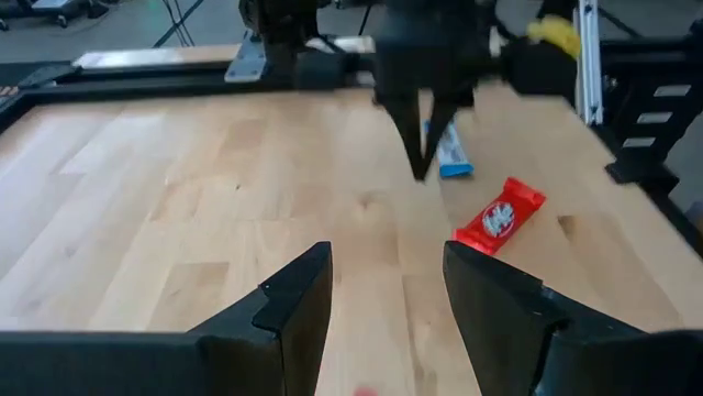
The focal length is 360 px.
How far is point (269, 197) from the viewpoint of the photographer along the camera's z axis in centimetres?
34.7

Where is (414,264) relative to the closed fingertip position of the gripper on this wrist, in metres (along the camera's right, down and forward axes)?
(0.038, 0.031, 0.174)

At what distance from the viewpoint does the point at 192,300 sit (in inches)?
10.64

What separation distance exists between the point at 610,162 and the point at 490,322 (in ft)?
1.213

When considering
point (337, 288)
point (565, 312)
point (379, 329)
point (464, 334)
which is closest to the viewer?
point (565, 312)

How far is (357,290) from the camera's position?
269 millimetres

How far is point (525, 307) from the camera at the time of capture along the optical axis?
0.065 metres

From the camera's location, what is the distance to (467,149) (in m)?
0.385

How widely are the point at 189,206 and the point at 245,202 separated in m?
0.055

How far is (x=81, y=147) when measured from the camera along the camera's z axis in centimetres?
42.4

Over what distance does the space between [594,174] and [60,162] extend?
0.577 meters

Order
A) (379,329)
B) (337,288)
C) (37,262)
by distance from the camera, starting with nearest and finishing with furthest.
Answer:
(379,329) → (337,288) → (37,262)

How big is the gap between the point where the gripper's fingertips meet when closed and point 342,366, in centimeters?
15.1

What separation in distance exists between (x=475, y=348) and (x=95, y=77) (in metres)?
0.647

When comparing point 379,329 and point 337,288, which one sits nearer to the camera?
point 379,329

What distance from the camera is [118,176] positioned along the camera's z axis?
1.254 ft

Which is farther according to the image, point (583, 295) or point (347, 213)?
point (347, 213)

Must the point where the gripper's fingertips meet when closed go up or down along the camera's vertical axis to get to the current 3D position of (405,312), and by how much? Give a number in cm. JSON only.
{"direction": "down", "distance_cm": 6.1}

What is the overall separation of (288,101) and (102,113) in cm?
25.4

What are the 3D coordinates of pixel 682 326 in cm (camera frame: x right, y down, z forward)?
(22.1, 8.4, 23.7)

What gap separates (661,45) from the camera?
1.605 ft

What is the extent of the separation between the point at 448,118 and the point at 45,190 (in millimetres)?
413

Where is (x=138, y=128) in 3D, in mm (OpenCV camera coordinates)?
(-273, -93, 448)

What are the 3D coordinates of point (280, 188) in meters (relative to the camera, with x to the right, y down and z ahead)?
(-0.073, -0.013, 0.355)

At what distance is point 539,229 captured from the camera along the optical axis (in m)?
0.302

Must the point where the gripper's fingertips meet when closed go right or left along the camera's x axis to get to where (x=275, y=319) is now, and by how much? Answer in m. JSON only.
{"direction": "left", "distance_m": 0.024}

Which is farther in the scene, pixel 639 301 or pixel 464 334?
pixel 639 301
